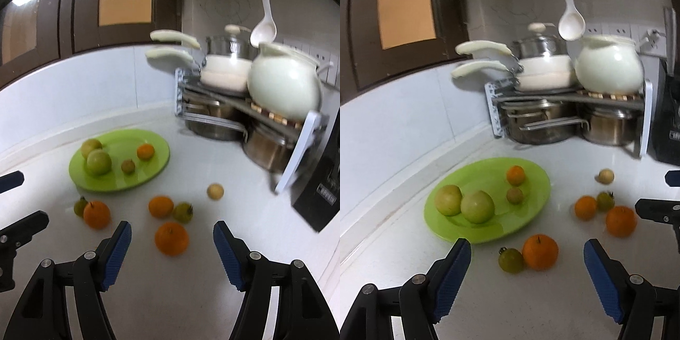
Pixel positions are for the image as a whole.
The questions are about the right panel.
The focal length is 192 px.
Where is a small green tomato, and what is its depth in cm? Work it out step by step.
Position in the image: (510, 260)
Opposite edges: (497, 259), (524, 262)
Size in pixels = sqrt((524 - 497)^2 + (262 - 259)^2) = 27 px
Real size: about 3.0 cm
Depth = focal length * real size / size in pixels = 192 * 3.0 / 27 = 21.3 cm
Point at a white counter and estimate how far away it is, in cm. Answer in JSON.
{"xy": [529, 323], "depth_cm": 16.2}
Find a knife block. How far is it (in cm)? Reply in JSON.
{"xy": [674, 126], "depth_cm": 29.7}
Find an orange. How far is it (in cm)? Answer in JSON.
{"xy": [540, 252], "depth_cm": 19.8}
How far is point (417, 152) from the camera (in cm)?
37.2
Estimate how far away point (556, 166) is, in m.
0.39
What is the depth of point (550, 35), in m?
0.37
